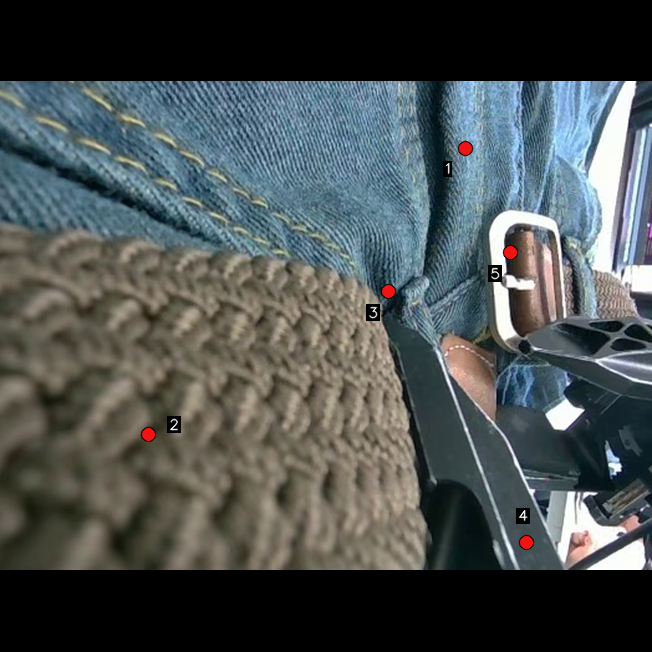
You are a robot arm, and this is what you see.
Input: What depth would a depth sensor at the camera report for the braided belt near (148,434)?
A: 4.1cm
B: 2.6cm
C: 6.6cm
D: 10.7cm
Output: A
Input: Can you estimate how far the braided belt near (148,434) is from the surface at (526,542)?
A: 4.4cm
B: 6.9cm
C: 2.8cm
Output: A
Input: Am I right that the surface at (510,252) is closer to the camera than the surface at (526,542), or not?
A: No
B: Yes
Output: A
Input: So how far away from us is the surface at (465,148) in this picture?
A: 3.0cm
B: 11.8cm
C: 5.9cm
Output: B
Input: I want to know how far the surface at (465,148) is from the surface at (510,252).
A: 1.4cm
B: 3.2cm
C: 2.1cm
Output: B
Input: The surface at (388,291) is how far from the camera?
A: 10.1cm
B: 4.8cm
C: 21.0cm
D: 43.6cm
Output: A
